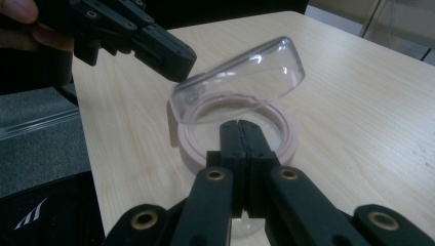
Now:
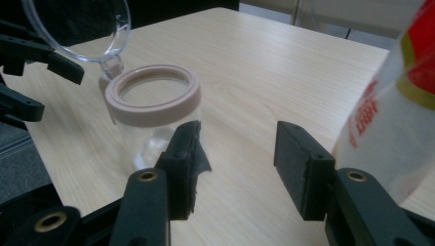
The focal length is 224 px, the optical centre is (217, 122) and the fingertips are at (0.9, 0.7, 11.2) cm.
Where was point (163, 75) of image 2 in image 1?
[246, 108]
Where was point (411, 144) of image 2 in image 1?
out of view
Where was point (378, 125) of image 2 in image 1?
out of view
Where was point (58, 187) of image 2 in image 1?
[102, 209]
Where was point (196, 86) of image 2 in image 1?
[294, 142]
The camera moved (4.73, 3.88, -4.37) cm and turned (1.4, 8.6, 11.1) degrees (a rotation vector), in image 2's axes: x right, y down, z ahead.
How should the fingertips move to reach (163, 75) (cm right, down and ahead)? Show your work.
In image 1: (246, 108)
Lens distortion: small
Without the rotation = (246, 108) rotated by (-1.4, -8.6, -11.1) degrees = (210, 112)
Shift in x = 210 - 163 = 47 px
Pixels from centre = 210 - 217 = -7 px
Depth = (focal length × move right - pixels from centre × move ahead) / shift = (224 × 4.73 - (-7) × (-4.37)) / 47 = (1059.52 - 30.59) / 47 = 1028.93 / 47 = 21.9 cm
Right of the camera = (x - centre x) × depth / focal length = (163 - 217) × 21.9 / 224 = -5.3 cm
Down from the camera = (y - centre y) × depth / focal length = (75 - 122) × 21.9 / 224 = -4.6 cm
Offset = (right, down, depth) - fingertips = (-5.3, -4.6, 21.9) - (0.9, 0.7, 11.2) = (-6.2, -5.3, 10.7) cm
Is that point where the fingertips would close? no
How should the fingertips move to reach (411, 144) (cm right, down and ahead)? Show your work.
In image 1: out of view, so can't triangulate
Depth ≈ 10.7 cm
Right of the camera = (x - centre x) × depth / focal length = (411 - 217) × 10.7 / 224 = 9.3 cm
Down from the camera = (y - centre y) × depth / focal length = (144 - 122) × 10.7 / 224 = 1.1 cm
Offset = (right, down, depth) - fingertips = (9.3, 1.1, 10.7) - (0.9, 0.7, 11.2) = (8.4, 0.4, -0.5) cm
Is that point where the fingertips would close? no
